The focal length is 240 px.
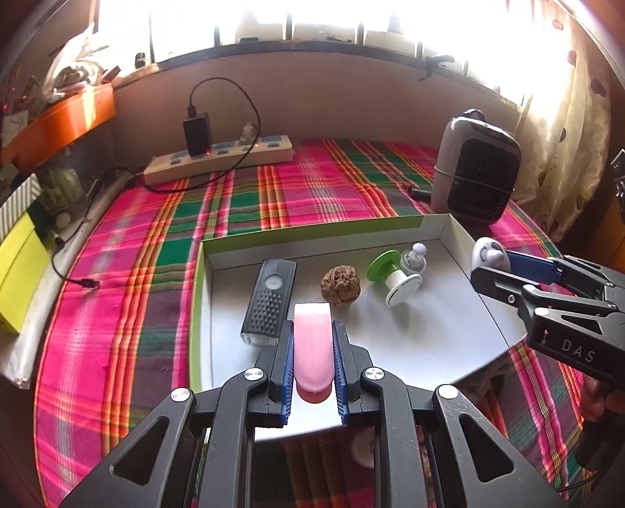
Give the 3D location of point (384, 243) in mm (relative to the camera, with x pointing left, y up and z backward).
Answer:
(-69, 21, -222)

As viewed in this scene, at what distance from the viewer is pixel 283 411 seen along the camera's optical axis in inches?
2.55

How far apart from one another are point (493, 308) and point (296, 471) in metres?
0.202

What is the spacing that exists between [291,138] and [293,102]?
0.252 ft

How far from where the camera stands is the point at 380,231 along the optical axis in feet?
0.693

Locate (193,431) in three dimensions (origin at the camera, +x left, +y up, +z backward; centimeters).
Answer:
(3.7, -5.2, -5.5)

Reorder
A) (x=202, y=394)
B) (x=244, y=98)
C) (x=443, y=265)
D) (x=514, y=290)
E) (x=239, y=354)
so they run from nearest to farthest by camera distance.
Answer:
(x=202, y=394) → (x=514, y=290) → (x=239, y=354) → (x=443, y=265) → (x=244, y=98)

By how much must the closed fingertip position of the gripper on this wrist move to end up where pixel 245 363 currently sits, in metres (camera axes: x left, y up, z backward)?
(0.043, -0.030, -0.014)

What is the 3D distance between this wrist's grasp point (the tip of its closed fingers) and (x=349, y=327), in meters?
0.047

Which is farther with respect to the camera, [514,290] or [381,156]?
[381,156]

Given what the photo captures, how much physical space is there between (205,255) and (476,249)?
207 mm

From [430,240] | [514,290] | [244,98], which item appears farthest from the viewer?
[244,98]

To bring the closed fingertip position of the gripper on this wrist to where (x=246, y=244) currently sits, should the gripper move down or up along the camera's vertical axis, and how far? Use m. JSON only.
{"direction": "up", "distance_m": 0.052}

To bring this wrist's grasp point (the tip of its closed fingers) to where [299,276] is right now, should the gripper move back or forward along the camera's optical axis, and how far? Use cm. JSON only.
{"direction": "forward", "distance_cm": 6.5}

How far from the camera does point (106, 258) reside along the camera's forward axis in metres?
0.202

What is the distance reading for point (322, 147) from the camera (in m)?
0.413

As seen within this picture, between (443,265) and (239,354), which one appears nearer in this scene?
(239,354)

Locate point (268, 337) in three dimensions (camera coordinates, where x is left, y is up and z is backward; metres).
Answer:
(0.026, -0.043, -0.138)

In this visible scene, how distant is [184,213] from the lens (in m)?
0.258

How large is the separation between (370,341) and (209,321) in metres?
0.116

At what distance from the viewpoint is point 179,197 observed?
28.8 cm

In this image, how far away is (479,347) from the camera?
15.2 centimetres

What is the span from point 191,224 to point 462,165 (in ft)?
1.023

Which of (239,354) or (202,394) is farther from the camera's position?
(239,354)

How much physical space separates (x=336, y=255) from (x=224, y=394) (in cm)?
16.5

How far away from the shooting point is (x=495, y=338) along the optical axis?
0.156 m

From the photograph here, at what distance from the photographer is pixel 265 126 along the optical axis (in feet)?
1.350
